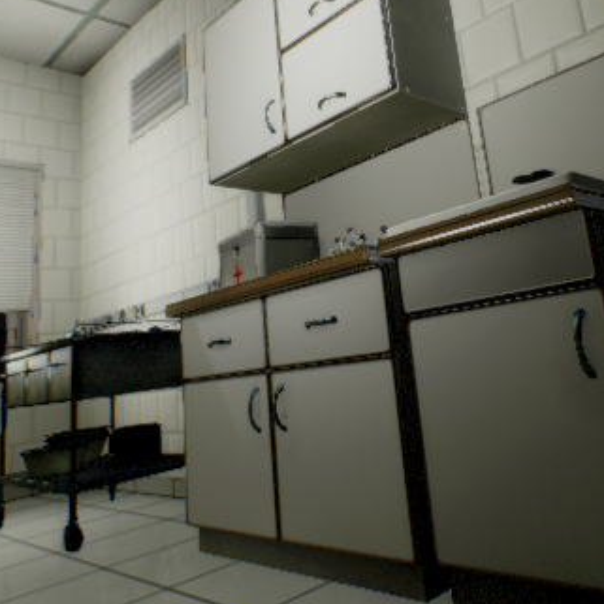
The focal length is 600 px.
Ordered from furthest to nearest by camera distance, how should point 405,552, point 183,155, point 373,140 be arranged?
point 183,155
point 373,140
point 405,552

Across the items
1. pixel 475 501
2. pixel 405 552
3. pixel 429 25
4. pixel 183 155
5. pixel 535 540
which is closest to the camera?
pixel 535 540

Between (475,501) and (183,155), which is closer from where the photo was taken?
(475,501)

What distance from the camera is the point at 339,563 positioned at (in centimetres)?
199

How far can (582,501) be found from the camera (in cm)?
131

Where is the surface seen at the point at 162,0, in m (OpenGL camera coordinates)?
(-0.99, 2.17, -4.25)

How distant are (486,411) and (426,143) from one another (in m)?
1.24

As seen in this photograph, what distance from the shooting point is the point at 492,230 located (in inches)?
55.9

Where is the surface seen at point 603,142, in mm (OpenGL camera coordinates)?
(961, 507, -1739)

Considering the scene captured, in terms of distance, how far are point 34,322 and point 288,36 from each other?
3436mm

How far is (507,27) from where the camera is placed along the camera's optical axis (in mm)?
2011

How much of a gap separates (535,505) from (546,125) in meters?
1.21

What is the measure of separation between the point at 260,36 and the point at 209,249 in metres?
1.45

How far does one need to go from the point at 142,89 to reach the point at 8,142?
50.2 inches

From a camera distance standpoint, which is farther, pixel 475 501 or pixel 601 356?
pixel 475 501

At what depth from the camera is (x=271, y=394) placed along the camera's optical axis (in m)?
2.20

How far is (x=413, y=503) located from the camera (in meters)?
1.71

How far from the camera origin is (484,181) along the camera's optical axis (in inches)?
83.6

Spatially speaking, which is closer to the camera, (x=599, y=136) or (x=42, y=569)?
(x=599, y=136)

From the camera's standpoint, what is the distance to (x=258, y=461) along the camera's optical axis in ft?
7.41

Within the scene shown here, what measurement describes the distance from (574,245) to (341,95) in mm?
1148

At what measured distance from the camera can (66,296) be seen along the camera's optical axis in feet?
17.0

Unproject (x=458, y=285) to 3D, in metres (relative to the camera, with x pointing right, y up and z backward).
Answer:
(0.41, 0.05, -1.54)
